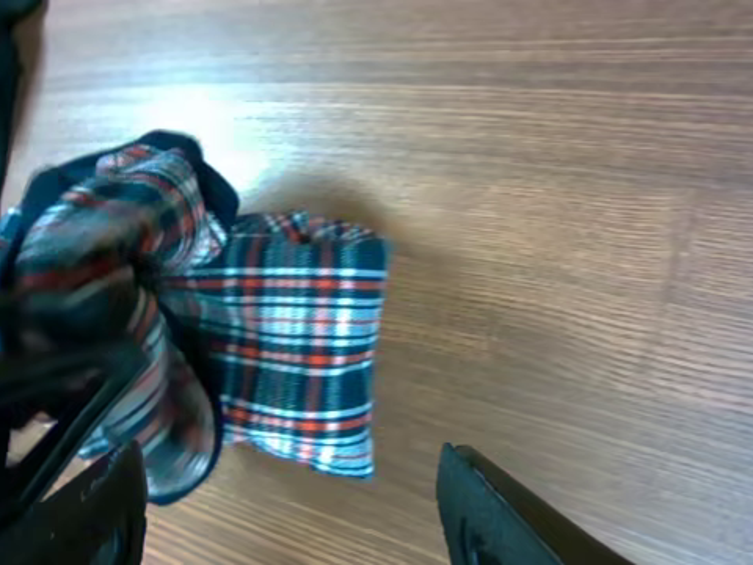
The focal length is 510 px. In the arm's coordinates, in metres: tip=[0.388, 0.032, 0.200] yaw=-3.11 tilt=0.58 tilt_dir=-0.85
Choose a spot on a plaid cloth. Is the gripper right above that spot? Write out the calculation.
Plaid cloth: pixel (243, 298)
Spot straight below the gripper: (448, 345)
Offset right in the image: about -0.086 m
Offset up in the image: about 0.028 m
Image right, in the arm's axes = (cos(yaw), sin(yaw)) = (cos(-3.11), sin(-3.11)) = (-1.000, -0.032)
Image up, in the arm's axes = (-sin(yaw), cos(yaw)) = (0.032, -1.000)
Move = offset right * image right + offset up * image up = -0.086 * (-1.000, -0.032) + 0.028 * (0.032, -1.000) = (0.087, -0.025) m
New position = tip + move = (0.388, 0.032) + (0.087, -0.025) = (0.475, 0.007) m
Length of the move = sqrt(0.087^2 + (-0.025)^2) = 0.091 m
Lined up (within 0.02 m)? 0.091 >= 0.02, so no
